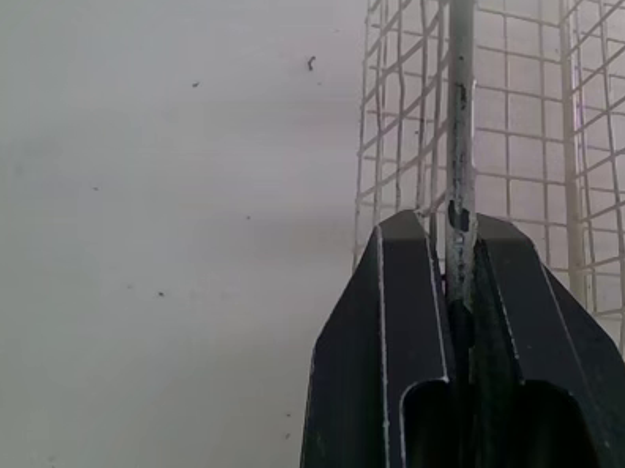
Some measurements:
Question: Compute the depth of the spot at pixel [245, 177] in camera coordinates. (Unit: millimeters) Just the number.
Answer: 176

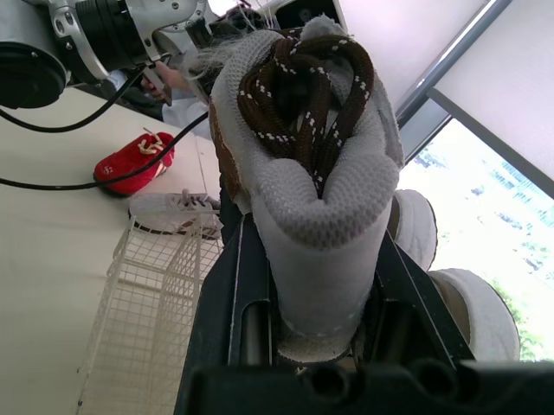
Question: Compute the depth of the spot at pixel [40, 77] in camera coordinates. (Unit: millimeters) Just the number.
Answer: 243

